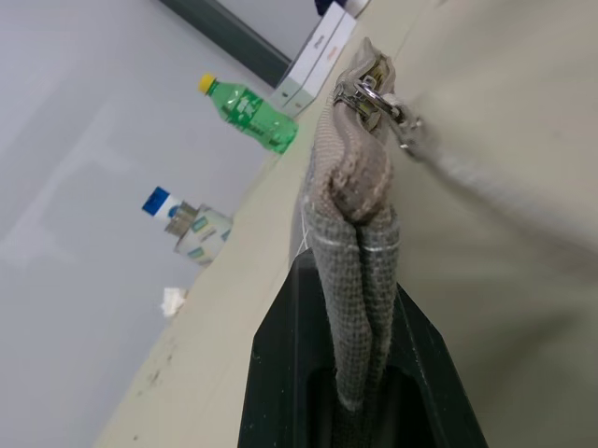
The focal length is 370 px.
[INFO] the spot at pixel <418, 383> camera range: 5.7 cm
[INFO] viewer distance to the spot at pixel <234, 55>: 90.6 cm
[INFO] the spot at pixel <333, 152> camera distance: 6.4 cm
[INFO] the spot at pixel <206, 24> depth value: 86.7 cm
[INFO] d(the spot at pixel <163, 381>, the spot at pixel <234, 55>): 76.6 cm
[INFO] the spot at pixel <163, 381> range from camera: 45.1 cm
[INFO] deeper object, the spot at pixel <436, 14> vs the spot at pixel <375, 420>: the spot at pixel <436, 14>
